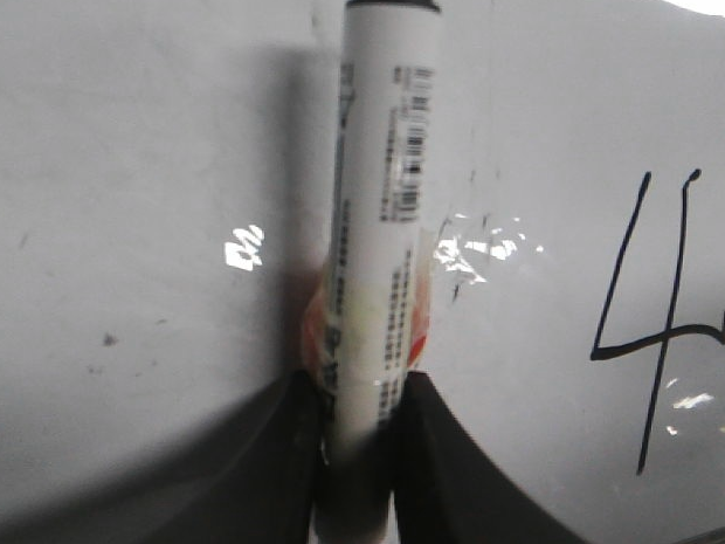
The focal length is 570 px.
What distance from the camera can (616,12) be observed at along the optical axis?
0.493 ft

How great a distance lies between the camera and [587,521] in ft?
0.62

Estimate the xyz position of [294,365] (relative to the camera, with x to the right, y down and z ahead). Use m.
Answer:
(-0.016, 0.021, 0.132)

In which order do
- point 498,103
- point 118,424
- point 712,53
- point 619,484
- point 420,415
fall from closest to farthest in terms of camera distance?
point 420,415
point 118,424
point 498,103
point 712,53
point 619,484

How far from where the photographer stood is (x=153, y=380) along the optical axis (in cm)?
11.8

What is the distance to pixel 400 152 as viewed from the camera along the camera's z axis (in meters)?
0.09

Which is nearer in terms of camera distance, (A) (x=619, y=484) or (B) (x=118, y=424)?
(B) (x=118, y=424)

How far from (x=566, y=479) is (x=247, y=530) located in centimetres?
14.1

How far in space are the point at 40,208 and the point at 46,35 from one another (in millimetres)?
30

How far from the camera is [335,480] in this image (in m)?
0.11

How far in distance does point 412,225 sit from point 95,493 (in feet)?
0.27

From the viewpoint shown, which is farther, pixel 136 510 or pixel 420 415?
pixel 136 510

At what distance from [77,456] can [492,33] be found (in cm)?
12.8

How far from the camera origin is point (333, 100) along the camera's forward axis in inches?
4.78

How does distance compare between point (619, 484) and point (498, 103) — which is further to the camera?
point (619, 484)

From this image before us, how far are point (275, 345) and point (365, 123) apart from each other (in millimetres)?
57

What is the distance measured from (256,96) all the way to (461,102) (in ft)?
0.16

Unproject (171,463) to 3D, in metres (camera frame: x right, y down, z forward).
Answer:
(-0.040, 0.040, 0.124)

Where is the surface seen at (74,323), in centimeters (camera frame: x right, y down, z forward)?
(-5.4, 1.0, 11.0)

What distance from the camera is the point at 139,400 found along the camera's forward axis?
11.8cm

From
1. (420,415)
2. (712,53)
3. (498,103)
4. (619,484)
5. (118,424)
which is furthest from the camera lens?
(619,484)

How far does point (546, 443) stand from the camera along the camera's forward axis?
0.566 ft

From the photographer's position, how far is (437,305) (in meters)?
0.14
